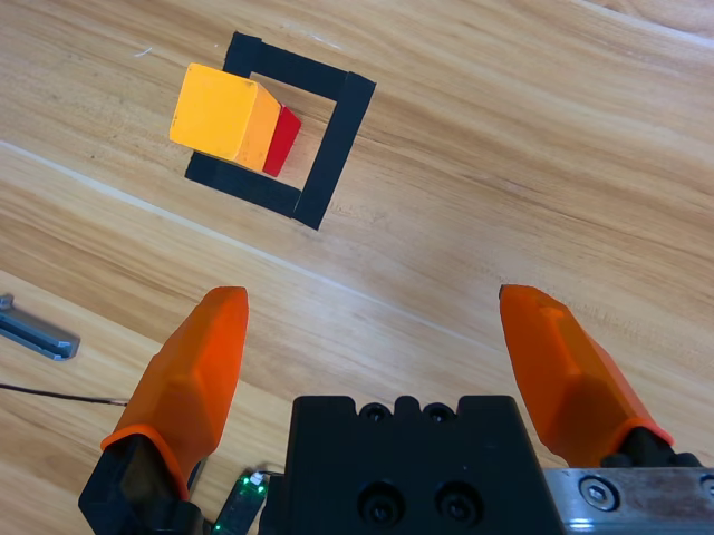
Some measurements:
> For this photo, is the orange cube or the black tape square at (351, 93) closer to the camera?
the orange cube
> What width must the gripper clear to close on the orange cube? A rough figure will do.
~5 cm
